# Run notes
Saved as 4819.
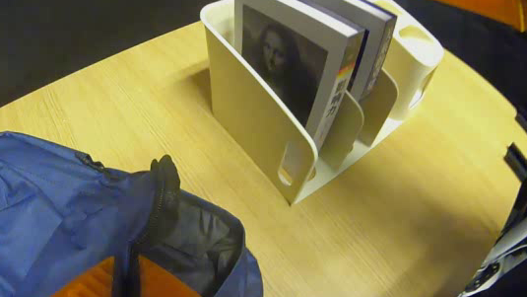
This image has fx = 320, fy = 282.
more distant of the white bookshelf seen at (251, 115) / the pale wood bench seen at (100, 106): The pale wood bench.
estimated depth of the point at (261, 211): 42.7 cm.
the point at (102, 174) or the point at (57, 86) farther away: The point at (57, 86).
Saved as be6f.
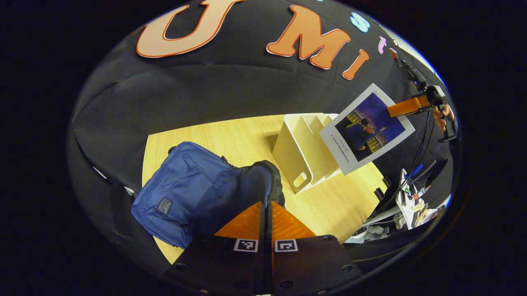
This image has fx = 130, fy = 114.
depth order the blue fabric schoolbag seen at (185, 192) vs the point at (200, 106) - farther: The point at (200, 106).
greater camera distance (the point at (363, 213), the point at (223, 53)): The point at (363, 213).
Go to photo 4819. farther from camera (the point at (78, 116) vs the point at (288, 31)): The point at (78, 116).
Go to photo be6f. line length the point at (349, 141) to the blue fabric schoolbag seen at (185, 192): 43.9 cm.
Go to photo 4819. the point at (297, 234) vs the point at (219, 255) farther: The point at (297, 234).
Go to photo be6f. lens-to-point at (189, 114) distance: 46.9 cm.
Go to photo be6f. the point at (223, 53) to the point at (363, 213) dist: 91.5 cm.
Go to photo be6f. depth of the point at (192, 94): 39.0 cm.
